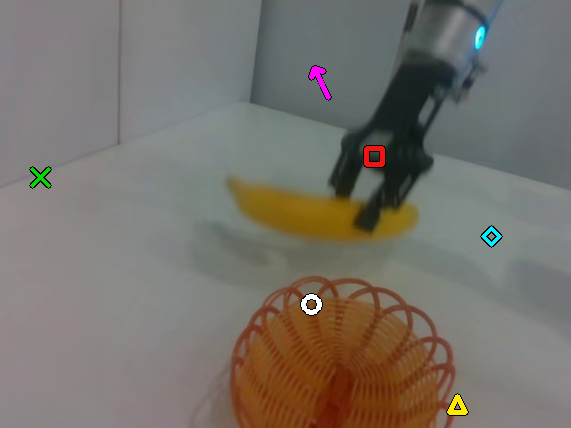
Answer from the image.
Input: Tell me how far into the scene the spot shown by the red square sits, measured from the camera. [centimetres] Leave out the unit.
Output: 42
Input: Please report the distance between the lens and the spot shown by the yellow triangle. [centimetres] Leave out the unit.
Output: 37
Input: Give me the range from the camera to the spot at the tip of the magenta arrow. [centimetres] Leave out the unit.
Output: 94
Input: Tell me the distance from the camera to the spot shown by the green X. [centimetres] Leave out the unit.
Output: 57
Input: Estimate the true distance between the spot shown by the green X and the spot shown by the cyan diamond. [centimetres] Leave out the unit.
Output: 49
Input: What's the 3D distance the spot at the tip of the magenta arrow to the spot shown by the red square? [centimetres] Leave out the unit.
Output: 57
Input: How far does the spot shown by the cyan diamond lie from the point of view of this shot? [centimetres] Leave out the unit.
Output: 62
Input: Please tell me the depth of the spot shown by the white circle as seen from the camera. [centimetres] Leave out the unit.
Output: 38
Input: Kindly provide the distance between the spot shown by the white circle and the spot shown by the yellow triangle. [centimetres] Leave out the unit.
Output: 12
